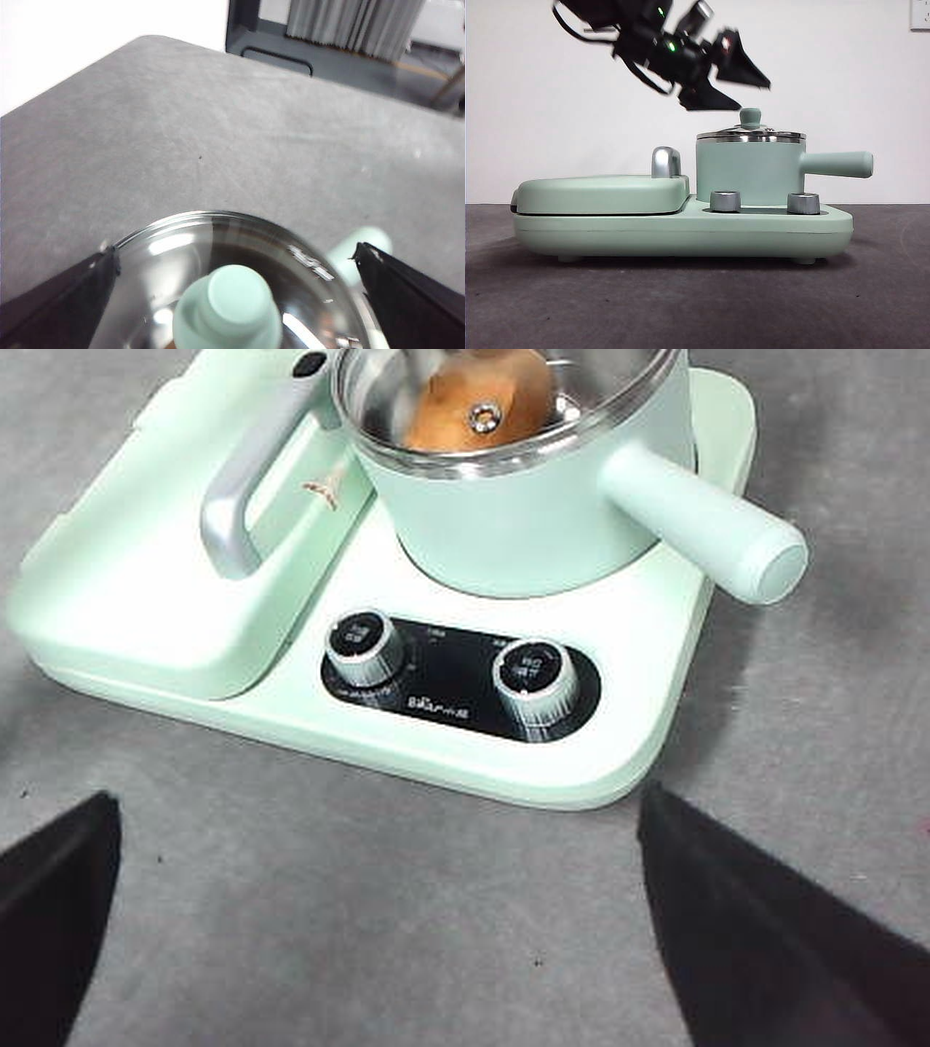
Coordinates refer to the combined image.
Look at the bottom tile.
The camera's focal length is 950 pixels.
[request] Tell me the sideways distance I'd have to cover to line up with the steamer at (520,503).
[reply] 5.8 centimeters to the right.
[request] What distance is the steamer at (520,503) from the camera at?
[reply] Somewhere near 39.0 centimeters.
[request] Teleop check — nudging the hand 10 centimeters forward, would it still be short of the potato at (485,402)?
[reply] yes
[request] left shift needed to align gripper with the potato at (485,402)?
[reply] no
